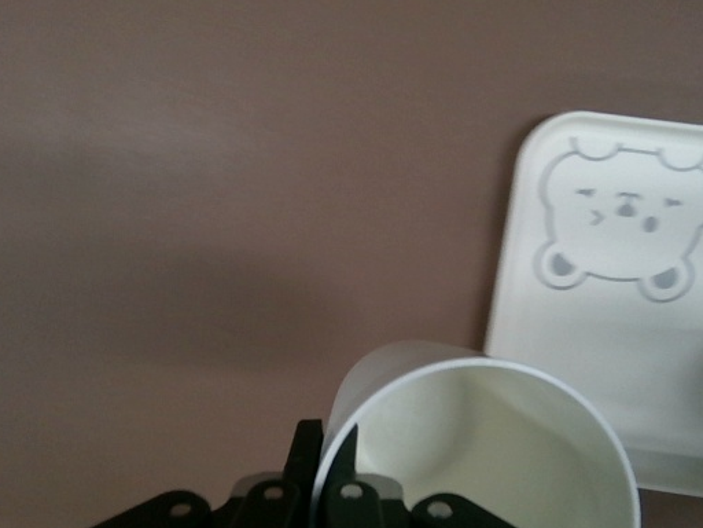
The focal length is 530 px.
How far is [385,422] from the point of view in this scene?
198mm

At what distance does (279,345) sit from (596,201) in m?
0.213

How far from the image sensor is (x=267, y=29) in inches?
12.29

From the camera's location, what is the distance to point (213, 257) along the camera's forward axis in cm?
33.8

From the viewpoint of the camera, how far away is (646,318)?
0.318m

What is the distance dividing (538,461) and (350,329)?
6.99 inches

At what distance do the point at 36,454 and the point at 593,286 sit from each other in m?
0.392

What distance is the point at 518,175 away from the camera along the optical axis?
1.001 feet

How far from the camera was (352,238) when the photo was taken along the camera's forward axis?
12.94 inches

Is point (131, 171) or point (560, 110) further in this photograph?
point (131, 171)

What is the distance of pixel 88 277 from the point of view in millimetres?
348

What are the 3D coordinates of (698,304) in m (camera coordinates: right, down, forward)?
(0.208, 0.024, 0.315)

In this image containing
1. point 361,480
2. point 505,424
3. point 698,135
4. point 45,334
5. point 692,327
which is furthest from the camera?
point 45,334

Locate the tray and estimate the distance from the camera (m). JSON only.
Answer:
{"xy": [641, 347], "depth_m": 0.321}

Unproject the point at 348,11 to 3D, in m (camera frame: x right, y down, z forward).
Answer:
(-0.002, -0.145, 0.307)

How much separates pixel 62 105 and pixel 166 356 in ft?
0.560

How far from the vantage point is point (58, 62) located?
32.6cm

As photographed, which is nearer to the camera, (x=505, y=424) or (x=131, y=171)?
(x=505, y=424)
